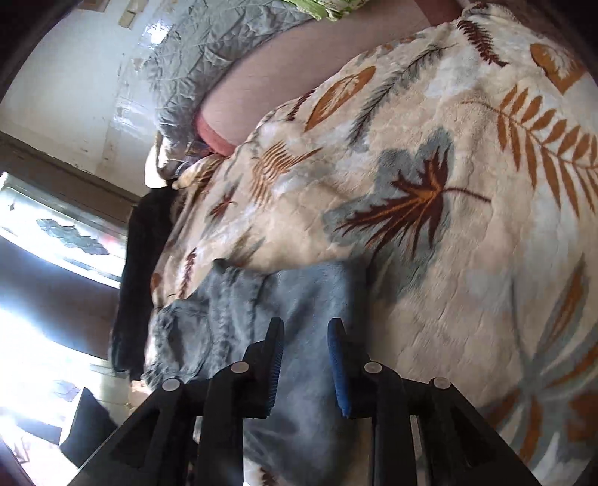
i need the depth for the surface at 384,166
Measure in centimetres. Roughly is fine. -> 19
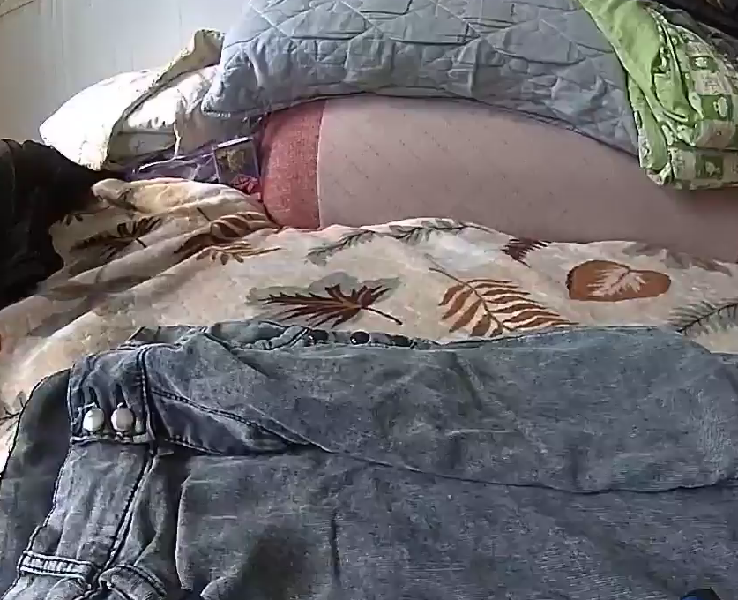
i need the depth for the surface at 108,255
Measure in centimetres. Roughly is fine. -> 63
